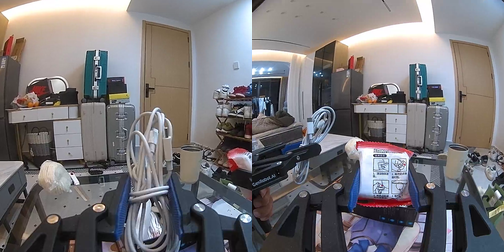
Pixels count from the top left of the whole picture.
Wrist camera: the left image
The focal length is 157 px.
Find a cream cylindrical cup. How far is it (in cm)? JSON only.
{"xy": [190, 164], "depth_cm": 51.4}
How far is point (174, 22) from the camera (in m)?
2.188
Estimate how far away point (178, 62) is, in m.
2.375
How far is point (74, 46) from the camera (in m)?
1.789
